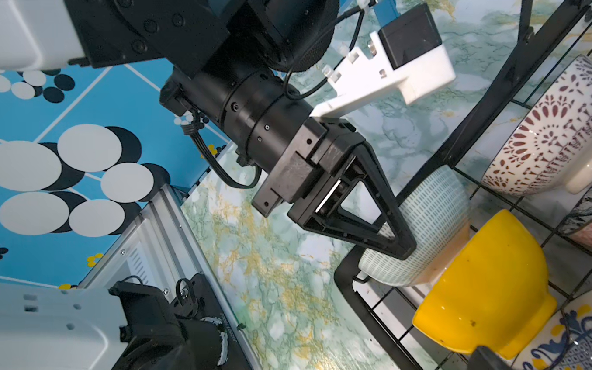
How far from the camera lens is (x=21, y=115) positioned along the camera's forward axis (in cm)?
41.4

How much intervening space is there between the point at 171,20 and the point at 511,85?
29.4cm

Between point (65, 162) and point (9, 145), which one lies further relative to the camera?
point (65, 162)

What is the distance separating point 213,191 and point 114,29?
0.351 m

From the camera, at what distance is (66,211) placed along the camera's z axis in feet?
1.650

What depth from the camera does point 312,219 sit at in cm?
21.3

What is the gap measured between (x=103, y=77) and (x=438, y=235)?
0.464 metres

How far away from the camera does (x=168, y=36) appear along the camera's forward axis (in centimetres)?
16.9

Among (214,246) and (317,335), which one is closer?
(317,335)

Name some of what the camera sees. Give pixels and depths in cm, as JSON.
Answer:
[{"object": "maroon-patterned bowl", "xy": [554, 130], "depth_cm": 18.6}, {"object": "teal-dashed bowl", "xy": [422, 216], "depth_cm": 21.0}, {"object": "yellow bowl", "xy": [486, 285], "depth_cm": 17.5}]

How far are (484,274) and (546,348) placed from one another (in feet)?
0.354

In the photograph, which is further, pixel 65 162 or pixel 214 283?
pixel 65 162

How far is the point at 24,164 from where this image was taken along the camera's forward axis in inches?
17.47

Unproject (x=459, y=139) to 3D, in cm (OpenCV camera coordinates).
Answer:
(15.4, -4.0, 26.3)

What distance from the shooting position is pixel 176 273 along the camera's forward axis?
0.464 meters

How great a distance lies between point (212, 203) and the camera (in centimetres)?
48.9

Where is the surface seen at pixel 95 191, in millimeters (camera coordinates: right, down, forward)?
(-322, 12, 507)

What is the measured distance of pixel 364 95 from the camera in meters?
0.183
